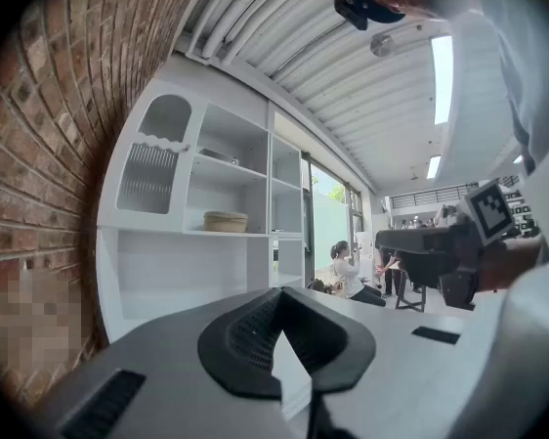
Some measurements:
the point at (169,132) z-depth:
0.48 m.
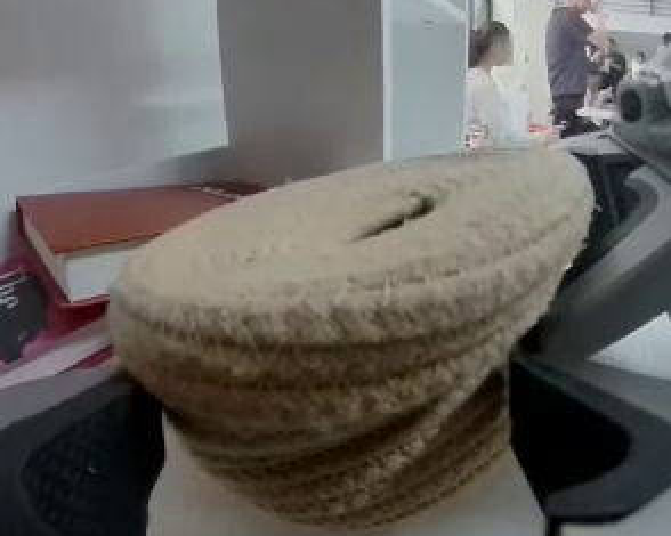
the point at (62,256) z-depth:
0.15 m.
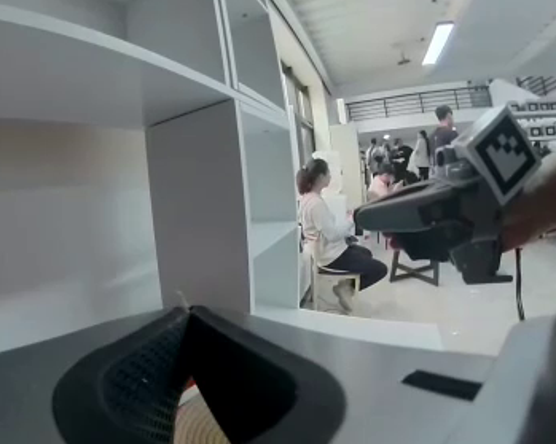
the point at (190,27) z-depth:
0.32 m.
